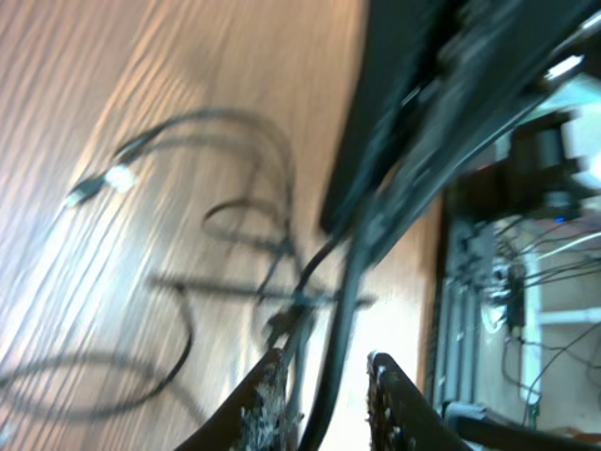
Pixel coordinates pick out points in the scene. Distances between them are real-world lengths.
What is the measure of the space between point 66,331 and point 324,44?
0.388m

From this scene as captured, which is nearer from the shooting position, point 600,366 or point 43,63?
point 43,63

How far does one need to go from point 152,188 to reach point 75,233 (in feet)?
0.224

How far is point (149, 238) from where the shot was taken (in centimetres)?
35.1

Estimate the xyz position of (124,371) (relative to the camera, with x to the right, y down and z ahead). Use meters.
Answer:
(-0.133, 0.111, 0.321)

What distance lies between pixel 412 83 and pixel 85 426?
33.5 centimetres

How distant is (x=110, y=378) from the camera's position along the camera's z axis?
1.038ft

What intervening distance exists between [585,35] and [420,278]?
0.381 meters

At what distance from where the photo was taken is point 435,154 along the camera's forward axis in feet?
0.241

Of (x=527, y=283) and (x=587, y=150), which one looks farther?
(x=527, y=283)

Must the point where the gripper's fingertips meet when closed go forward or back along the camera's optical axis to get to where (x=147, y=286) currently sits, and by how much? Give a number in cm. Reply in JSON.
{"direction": "forward", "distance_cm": 24.6}

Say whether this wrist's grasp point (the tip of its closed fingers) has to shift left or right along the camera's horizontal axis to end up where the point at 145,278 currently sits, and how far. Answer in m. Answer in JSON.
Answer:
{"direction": "left", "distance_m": 0.132}

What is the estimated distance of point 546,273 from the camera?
5.622 ft

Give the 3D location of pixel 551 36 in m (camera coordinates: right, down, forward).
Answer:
(0.041, -0.031, 0.062)

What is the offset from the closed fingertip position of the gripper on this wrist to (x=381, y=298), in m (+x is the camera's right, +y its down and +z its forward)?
(0.078, 0.043, 0.328)

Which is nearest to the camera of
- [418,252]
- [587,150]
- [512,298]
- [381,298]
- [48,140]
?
[587,150]

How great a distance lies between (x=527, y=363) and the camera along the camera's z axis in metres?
1.599

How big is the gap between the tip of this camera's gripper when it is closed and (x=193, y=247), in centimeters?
28.5

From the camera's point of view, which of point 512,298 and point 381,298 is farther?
point 512,298

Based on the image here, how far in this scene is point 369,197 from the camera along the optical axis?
3.19 inches

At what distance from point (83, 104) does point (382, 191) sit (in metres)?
0.353

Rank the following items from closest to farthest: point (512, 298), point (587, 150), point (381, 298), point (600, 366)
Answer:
point (587, 150)
point (381, 298)
point (512, 298)
point (600, 366)

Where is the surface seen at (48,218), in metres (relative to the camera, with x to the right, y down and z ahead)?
(-0.192, -0.005, 0.327)

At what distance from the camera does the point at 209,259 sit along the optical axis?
0.365 m

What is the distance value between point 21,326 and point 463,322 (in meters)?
0.400

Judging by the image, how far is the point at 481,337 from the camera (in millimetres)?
437

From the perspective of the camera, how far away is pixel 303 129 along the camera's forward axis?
0.434m
